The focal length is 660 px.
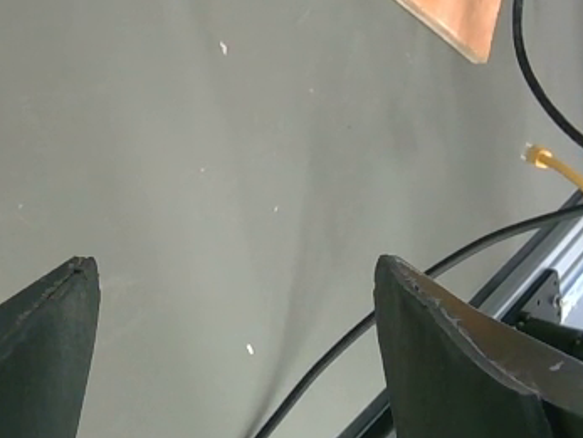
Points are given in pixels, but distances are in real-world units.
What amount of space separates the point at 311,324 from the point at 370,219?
3.58 inches

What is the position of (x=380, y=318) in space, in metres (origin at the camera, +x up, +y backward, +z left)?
(-0.022, -0.149, -0.019)

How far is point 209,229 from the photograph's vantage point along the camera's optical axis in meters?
0.38

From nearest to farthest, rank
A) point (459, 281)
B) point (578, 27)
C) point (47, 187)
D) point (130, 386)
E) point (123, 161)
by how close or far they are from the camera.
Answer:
point (47, 187), point (123, 161), point (130, 386), point (459, 281), point (578, 27)

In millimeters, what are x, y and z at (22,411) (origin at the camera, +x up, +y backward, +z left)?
(-29, -97, 41)

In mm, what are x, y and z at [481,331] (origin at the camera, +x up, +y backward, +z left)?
(-17, -102, -28)

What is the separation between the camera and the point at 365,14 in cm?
45.1

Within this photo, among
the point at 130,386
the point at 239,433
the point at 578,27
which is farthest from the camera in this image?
the point at 578,27

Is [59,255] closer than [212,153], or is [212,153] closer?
[59,255]

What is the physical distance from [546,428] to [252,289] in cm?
34.6

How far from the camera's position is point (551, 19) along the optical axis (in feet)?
2.17

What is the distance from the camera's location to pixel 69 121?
0.996ft

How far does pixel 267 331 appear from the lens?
1.406 ft

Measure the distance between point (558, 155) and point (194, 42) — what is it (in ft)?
1.63

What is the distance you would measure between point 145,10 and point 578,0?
0.54m

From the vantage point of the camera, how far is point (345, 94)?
449mm

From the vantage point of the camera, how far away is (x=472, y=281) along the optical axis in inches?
24.55

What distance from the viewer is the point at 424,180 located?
535 mm

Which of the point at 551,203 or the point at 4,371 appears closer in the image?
the point at 4,371

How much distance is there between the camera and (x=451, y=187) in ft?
1.86

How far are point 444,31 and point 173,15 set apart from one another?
251 mm

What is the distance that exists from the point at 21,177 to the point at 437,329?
0.781ft

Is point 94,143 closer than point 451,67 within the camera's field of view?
Yes
